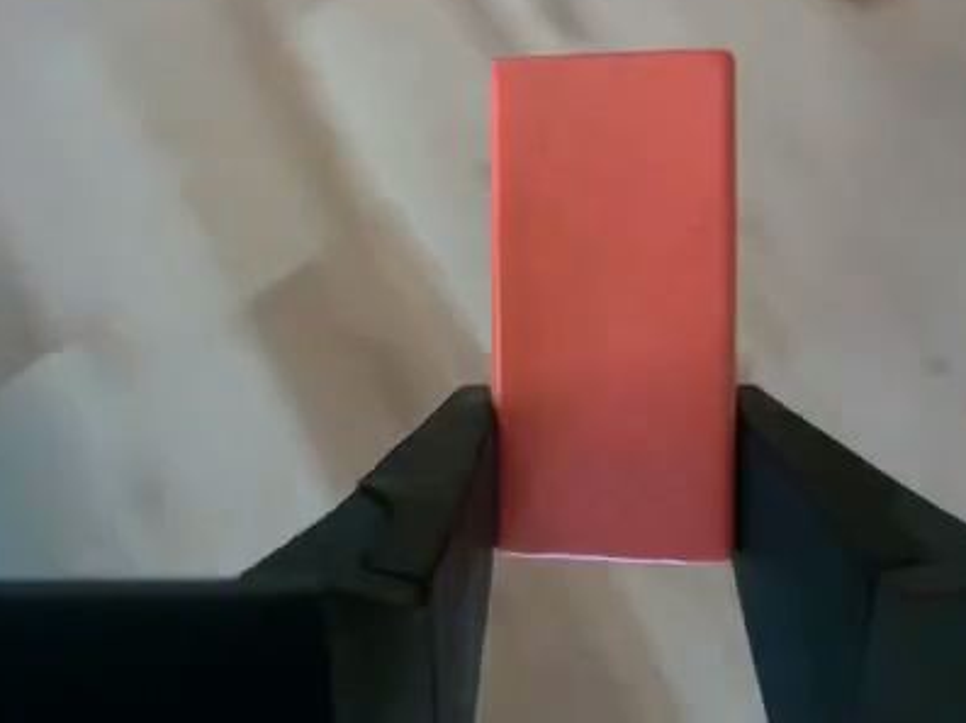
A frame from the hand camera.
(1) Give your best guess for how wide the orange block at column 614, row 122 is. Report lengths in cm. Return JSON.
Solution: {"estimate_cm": 2.9}
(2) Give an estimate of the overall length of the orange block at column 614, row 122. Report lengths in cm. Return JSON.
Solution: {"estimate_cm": 6.0}
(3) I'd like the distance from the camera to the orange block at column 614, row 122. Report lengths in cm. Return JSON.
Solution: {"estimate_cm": 9.5}
